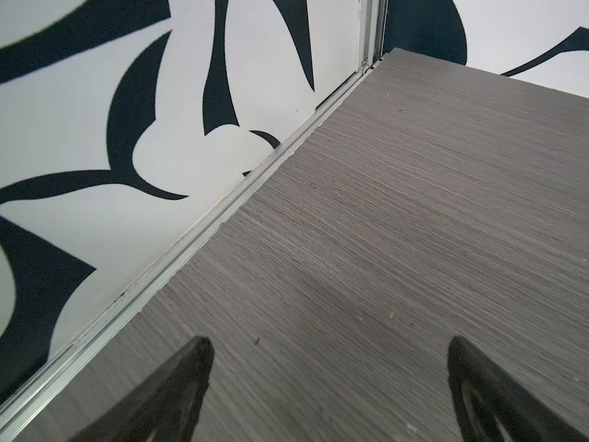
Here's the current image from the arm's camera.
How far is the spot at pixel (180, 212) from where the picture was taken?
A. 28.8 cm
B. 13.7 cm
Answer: A
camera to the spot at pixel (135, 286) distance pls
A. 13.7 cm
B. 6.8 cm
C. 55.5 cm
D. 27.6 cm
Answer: D
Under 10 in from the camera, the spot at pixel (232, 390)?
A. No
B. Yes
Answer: B
